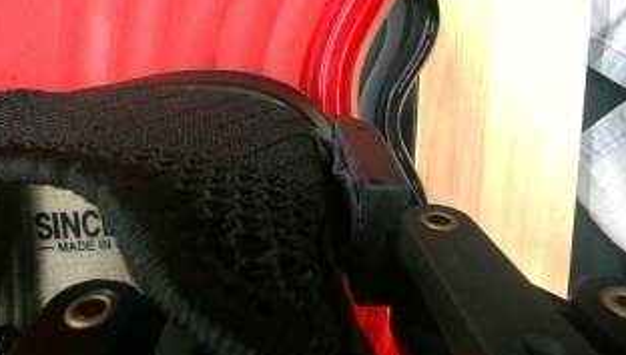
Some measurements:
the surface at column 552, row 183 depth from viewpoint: 438 millimetres
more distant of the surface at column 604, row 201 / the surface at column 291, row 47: the surface at column 604, row 201
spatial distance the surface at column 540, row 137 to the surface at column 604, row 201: 105 millimetres
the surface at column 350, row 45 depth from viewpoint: 167 millimetres
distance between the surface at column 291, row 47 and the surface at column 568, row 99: 361 millimetres
